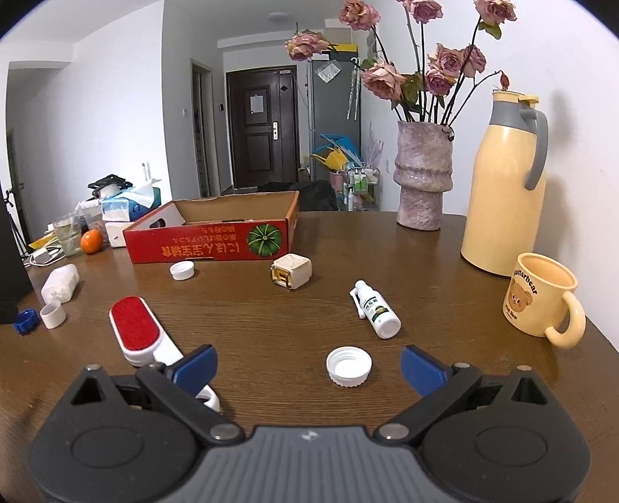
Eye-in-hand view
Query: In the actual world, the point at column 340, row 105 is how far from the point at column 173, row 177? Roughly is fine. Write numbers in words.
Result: Six feet.
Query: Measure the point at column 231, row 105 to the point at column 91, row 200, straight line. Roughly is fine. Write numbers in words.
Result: Fifteen feet.
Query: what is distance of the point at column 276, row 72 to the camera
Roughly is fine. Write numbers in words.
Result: Twelve feet.
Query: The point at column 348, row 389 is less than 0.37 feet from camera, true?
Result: No.
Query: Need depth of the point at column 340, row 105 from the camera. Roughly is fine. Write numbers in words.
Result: Nine feet.
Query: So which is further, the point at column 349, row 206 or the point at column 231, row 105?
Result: The point at column 231, row 105.
